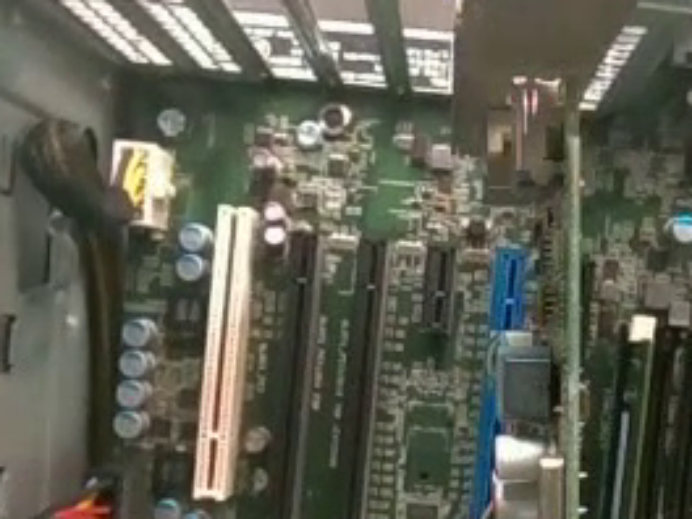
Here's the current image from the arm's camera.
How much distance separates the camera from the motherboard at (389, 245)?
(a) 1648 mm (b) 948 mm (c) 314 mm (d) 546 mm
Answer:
c
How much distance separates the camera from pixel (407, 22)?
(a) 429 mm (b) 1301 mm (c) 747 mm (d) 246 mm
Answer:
d
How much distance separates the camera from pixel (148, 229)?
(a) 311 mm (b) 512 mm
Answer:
a
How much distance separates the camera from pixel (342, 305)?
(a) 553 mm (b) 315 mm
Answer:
b
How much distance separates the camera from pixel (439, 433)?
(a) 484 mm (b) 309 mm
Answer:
b
